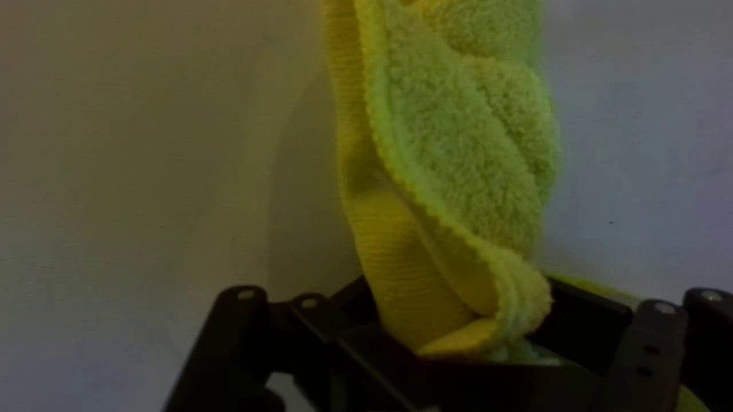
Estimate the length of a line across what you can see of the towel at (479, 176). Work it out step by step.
Actual span ~ 7.4 cm
Opposite edges: (340, 190), (558, 169)
Span in the image = sqrt((558 - 340)**2 + (190 - 169)**2) = 219 px
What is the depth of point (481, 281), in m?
0.114
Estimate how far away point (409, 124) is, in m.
0.117
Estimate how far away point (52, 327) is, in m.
0.158
